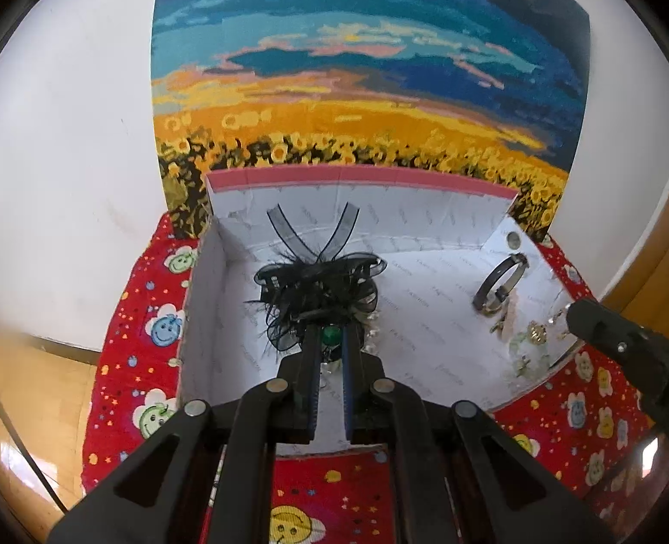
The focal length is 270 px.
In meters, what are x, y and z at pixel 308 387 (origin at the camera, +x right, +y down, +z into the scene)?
(-0.008, 0.037, 0.079)

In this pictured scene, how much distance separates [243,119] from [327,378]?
20.5cm

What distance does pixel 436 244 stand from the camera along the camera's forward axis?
255 millimetres

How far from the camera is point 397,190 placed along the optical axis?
0.196 meters

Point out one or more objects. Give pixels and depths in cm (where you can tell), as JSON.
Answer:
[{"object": "black feathered hair ornament", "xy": [317, 288], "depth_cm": 15.0}, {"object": "green-bead earring", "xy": [332, 335], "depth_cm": 13.8}, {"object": "watch", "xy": [500, 284]}, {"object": "sunflower painting", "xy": [369, 81], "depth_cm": 17.3}]

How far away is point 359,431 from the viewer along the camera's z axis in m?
0.066

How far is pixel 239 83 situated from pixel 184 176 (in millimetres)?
97

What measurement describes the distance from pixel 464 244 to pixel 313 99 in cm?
20.7

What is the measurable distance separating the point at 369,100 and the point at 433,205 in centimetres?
10.6

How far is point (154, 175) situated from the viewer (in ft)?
0.779

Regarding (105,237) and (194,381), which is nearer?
(194,381)

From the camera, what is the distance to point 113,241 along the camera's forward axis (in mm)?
286

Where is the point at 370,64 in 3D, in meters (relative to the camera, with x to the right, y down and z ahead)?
(0.030, -0.167, 0.163)

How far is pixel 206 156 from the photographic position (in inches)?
7.65

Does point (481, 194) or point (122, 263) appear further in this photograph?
point (122, 263)

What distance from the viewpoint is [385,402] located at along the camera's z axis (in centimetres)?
7.1

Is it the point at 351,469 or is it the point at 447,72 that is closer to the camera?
the point at 351,469

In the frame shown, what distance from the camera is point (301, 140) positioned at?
0.200 m
